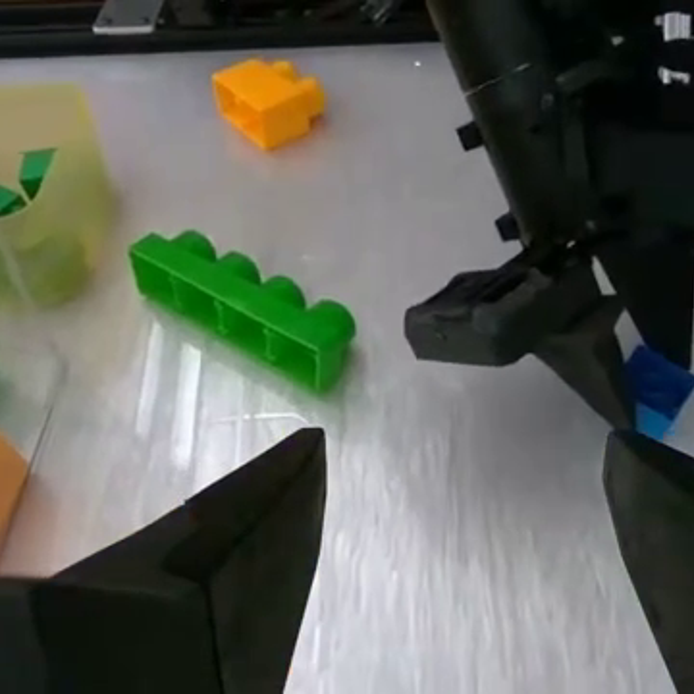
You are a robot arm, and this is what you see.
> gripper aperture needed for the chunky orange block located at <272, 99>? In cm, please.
7.2 centimetres
